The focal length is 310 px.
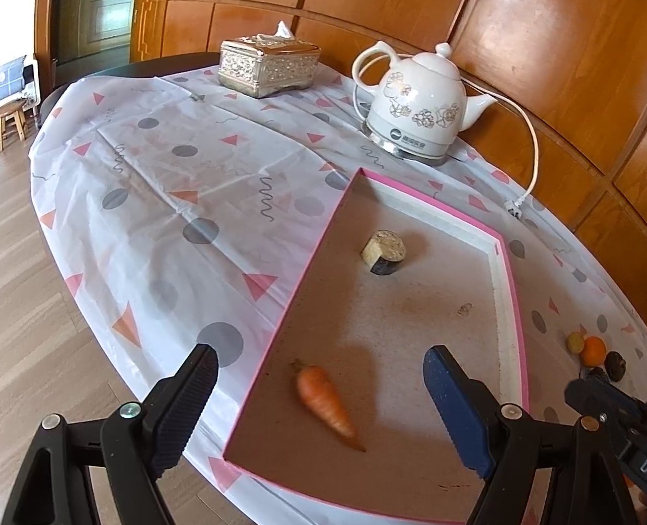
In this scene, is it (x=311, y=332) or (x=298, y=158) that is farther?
(x=298, y=158)

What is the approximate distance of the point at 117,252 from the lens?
20.3 centimetres

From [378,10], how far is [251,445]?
70.4 centimetres

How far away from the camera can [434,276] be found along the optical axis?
270 millimetres

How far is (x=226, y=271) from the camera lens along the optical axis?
215 millimetres

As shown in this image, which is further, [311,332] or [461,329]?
[461,329]

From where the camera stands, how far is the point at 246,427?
5.77 inches

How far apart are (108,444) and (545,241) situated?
563 mm

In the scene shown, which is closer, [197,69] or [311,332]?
[311,332]

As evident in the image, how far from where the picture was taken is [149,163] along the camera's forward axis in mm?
275

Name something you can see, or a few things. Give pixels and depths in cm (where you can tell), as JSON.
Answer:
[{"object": "cut dark-skinned chunk", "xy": [384, 252], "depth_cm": 23.8}, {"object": "shallow pink-rimmed tray", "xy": [515, 291]}, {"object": "silver tissue box", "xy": [268, 62], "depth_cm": 42.3}, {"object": "white kettle", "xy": [416, 106], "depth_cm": 37.9}, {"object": "carrot", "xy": [324, 399], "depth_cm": 15.6}]

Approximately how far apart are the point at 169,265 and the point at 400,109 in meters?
0.367

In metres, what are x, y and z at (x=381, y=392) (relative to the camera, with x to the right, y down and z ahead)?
(0.038, 0.084, 0.183)

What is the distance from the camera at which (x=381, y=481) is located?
143mm

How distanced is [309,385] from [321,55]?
2.294 feet

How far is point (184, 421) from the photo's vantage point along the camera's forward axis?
2.94 inches

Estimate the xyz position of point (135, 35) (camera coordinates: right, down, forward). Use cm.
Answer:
(-143.7, -175.1, 151.6)

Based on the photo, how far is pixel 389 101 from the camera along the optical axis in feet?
1.310
